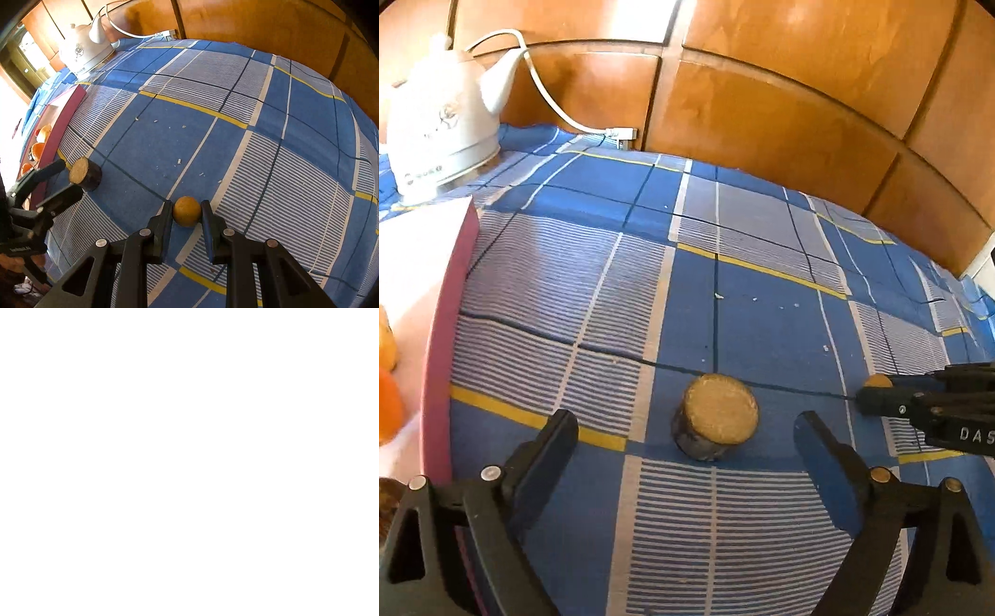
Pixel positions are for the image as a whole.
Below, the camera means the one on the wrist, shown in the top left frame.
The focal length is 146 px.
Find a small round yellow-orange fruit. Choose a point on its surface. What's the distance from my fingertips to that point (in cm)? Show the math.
Where the fingertips would meet: pixel (187, 205), depth: about 12.9 cm
Small round yellow-orange fruit: pixel (186, 212), depth: about 10.4 cm
Forward = object depth - fingertip depth = 10.4 - 12.9 = -2.5 cm
Right of the fingertips: about -0.1 cm
Down from the fingertips: about -0.2 cm
Straight-line distance = sqrt(forward^2 + right^2 + down^2) = sqrt((-2.5)^2 + (-0.1)^2 + (-0.2)^2) = 2.5 cm
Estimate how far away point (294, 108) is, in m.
0.140
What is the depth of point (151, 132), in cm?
16.1
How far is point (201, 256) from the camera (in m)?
0.106
